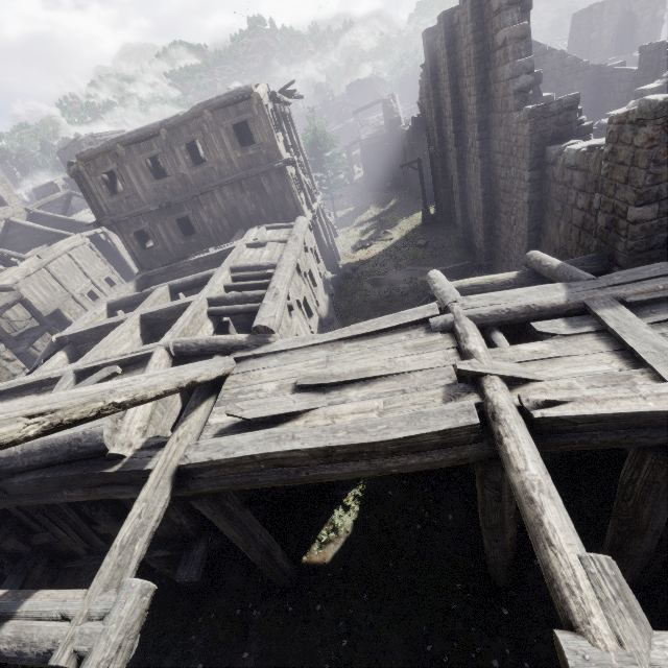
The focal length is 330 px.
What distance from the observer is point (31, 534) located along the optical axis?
268 inches

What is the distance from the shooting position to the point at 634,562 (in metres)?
5.61

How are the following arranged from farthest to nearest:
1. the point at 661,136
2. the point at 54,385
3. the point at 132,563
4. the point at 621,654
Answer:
the point at 54,385
the point at 661,136
the point at 132,563
the point at 621,654

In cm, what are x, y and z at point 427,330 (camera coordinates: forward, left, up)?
(599, -168, 7)

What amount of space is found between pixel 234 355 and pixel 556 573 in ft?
19.7

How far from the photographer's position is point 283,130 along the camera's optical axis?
53.1ft

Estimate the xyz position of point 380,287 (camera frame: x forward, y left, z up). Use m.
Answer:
(19.67, -2.74, 2.74)

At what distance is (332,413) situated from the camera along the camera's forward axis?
5.06 m

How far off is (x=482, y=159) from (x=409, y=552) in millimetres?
15339

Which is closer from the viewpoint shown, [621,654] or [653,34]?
[621,654]

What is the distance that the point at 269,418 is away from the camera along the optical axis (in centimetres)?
523

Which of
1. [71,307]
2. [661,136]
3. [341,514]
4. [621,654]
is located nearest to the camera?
[621,654]

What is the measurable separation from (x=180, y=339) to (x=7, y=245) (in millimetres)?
31352

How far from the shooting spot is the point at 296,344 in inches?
267

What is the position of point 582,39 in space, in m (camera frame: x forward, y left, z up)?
(32.62, -24.32, 28.80)

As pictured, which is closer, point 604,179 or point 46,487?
point 46,487

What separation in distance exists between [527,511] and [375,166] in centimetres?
4087

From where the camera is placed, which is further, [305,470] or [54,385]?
[54,385]

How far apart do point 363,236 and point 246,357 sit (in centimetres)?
2296

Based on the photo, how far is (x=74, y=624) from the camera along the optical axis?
3555 millimetres

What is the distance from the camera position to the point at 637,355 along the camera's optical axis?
4371 mm

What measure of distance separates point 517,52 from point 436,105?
11.6 metres

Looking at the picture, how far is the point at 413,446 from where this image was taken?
4367 mm
